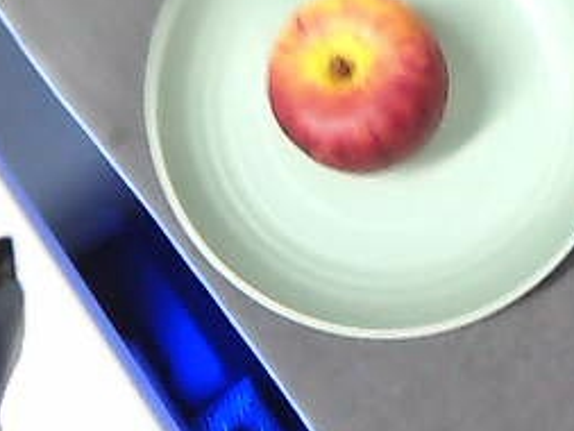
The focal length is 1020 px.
Hey, how wide's the apple? Use a full sentence. The width of the apple is 2.8 inches.
What distance is the green plate from the camera at? Use a full sentence. The distance from the camera to the green plate is 16.9 inches.
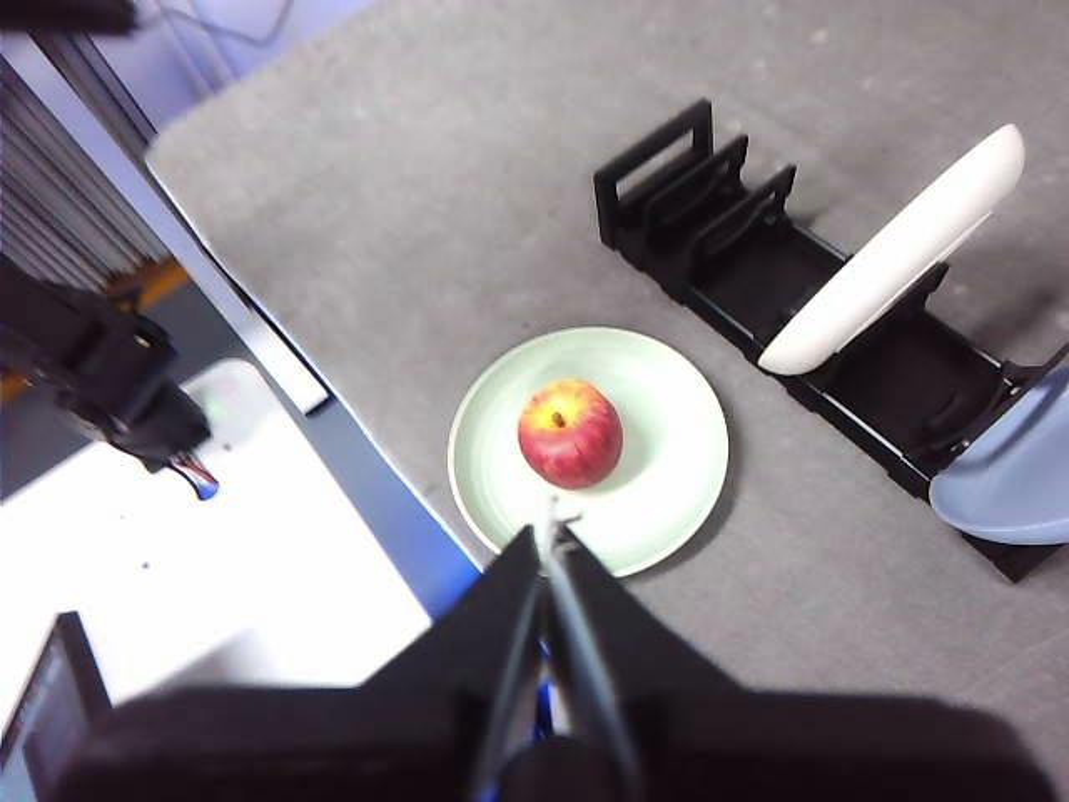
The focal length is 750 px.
What distance is the green plate from the camera at? Use a full sentence. The distance from the camera to the green plate is 20.6 inches.
